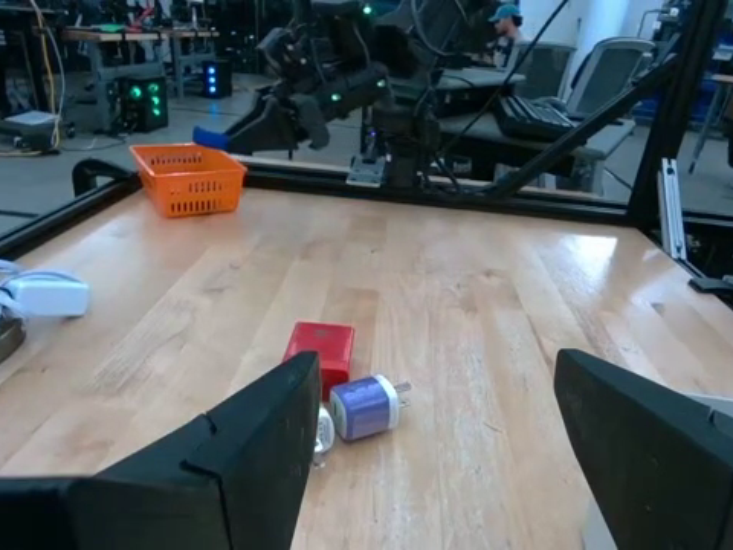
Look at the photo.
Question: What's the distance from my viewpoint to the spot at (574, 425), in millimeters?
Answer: 94 mm

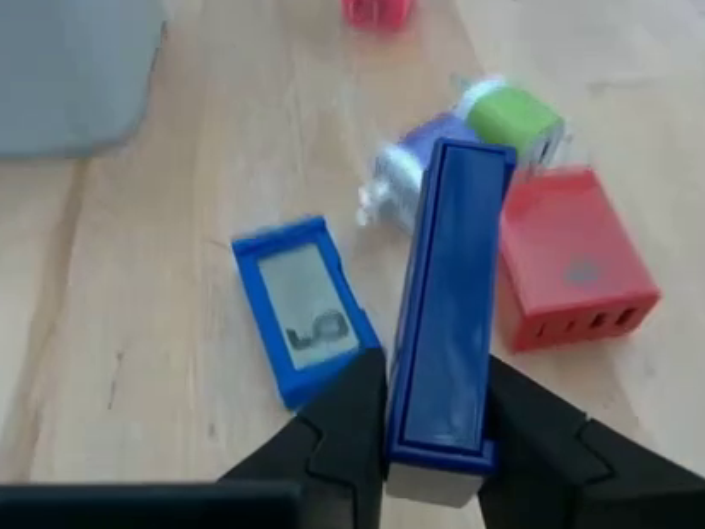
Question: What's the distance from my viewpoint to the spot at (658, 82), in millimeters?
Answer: 264 mm

